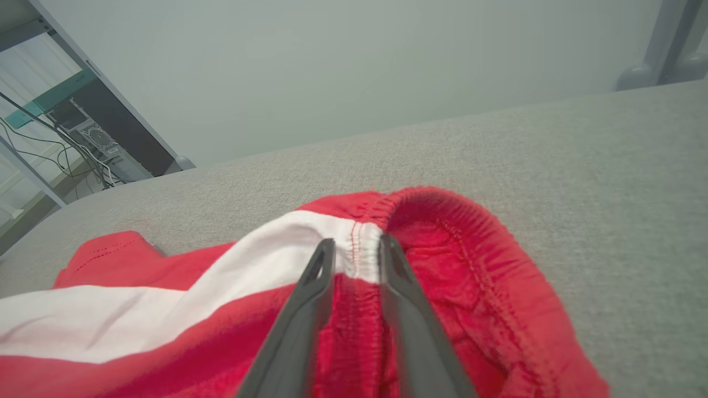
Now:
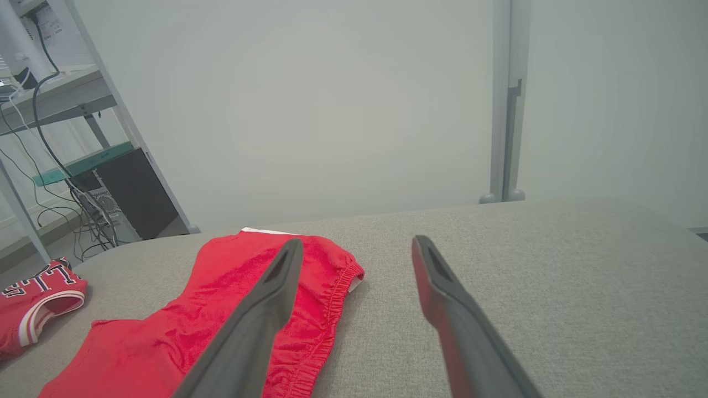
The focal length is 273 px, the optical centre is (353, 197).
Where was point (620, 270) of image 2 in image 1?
out of view
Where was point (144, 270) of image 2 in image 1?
[70, 249]
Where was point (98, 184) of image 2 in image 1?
[83, 116]
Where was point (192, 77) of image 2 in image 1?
out of view
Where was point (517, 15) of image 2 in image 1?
out of view
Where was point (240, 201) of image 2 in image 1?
[233, 120]
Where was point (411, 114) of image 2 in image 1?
out of view
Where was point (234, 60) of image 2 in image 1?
out of view
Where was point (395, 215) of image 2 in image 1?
[508, 123]
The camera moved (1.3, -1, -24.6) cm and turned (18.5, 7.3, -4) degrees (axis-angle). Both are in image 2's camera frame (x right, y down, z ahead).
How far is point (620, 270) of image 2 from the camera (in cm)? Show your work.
Match in image 1: out of view, so can't triangulate
Estimated depth: about 26.7 cm
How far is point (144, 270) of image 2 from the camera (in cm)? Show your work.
Match in image 1: (70, 249)
Lens distortion: too large to triangulate
Estimated depth: about 46.0 cm
